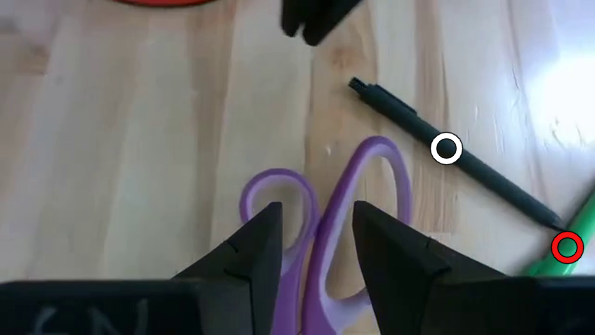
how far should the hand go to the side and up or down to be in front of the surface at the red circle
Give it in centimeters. right by 14.0 cm, then down by 4.3 cm
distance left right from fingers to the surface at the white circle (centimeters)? right by 7.6 cm
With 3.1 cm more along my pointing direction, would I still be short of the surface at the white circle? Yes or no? yes
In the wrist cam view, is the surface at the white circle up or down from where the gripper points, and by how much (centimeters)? up by 0.5 cm
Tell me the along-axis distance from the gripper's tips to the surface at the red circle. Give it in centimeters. ~4.5 cm
